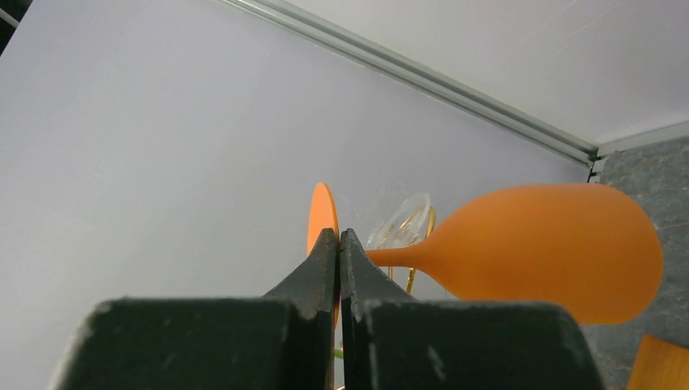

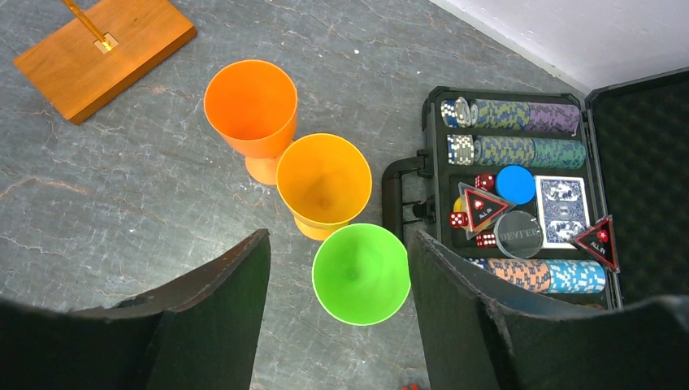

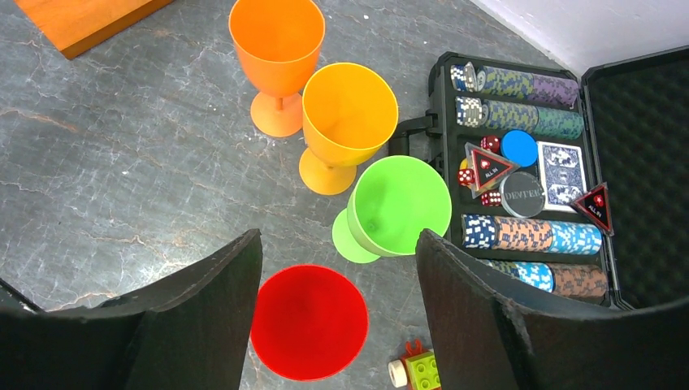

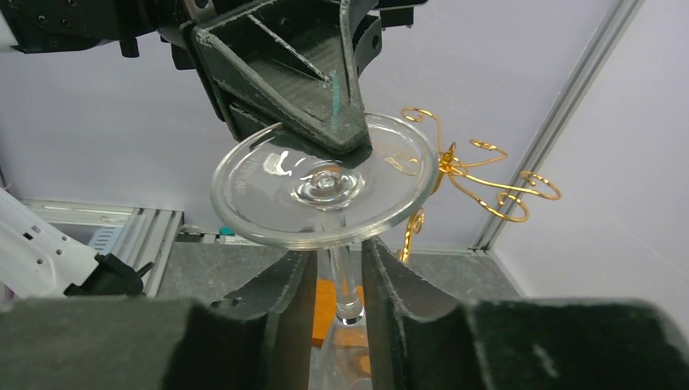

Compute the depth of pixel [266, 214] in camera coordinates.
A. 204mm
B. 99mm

B. 99mm

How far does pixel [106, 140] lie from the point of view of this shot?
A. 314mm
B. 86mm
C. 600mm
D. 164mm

C. 600mm

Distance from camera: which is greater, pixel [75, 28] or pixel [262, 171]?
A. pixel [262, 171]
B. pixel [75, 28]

B. pixel [75, 28]

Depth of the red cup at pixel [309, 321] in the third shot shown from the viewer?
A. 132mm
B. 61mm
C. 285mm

C. 285mm

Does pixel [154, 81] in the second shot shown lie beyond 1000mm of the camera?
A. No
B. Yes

A. No

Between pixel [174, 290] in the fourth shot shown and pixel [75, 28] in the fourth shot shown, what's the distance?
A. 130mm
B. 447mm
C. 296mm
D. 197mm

B. 447mm

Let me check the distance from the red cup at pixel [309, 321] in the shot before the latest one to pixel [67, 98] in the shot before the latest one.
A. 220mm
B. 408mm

B. 408mm

